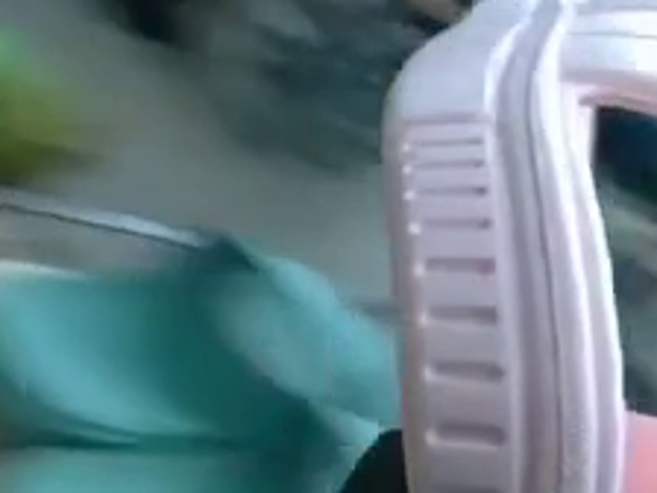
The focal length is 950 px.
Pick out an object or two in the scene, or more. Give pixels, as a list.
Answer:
- pale ribbed band (476, 479)

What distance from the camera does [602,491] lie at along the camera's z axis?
75 mm

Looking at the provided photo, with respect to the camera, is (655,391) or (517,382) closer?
(517,382)

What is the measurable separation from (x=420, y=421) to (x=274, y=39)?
370.6cm

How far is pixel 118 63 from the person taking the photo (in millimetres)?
3310

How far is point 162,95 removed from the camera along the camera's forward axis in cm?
335.1

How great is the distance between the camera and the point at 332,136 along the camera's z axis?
147.92 inches

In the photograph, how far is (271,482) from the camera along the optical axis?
372 millimetres

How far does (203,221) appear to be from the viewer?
113.21 inches

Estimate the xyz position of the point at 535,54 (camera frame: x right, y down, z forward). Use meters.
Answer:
(0.020, -0.018, 0.091)

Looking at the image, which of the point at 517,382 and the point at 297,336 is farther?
the point at 297,336

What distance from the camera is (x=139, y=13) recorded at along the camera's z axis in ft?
11.866

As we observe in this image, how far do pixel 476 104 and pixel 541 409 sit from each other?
28 mm

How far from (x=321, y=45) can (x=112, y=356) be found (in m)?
3.338

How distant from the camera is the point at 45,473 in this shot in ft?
0.981

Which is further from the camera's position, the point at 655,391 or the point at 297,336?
the point at 655,391

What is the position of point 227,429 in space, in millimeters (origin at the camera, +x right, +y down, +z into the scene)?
(-39, 73, 379)

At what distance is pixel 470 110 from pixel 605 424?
1.19 inches
